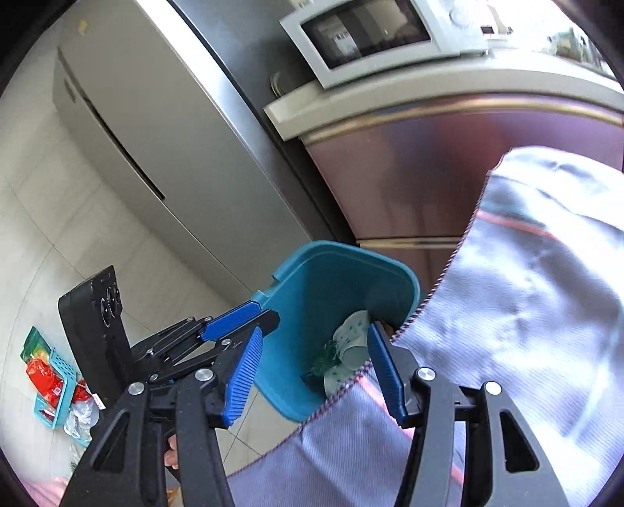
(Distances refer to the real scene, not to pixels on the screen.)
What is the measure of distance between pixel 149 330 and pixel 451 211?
1416 millimetres

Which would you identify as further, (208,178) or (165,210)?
(165,210)

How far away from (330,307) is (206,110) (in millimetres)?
447

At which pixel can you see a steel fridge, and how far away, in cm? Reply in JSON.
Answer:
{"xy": [155, 136], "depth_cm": 45.5}

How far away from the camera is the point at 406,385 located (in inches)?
2.87

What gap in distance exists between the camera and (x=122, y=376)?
0.319 ft

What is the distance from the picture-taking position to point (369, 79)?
401 mm

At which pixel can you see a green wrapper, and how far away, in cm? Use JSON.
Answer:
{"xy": [323, 358], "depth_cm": 39.7}

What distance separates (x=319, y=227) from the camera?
0.613 metres

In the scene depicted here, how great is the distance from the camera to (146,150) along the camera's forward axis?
0.513 meters

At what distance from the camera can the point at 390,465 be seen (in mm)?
87

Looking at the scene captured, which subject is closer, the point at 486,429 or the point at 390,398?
the point at 486,429

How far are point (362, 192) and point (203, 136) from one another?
1.250 feet

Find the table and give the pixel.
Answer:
(526, 332)

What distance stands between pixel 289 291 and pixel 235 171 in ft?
1.049

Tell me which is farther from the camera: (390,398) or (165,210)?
(165,210)

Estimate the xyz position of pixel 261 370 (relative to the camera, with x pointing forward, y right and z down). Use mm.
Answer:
(273, -64, 123)

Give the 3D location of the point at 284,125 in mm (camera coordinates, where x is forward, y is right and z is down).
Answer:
(438, -62, -305)

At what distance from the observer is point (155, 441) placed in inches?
1.93

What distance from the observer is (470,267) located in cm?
13.5
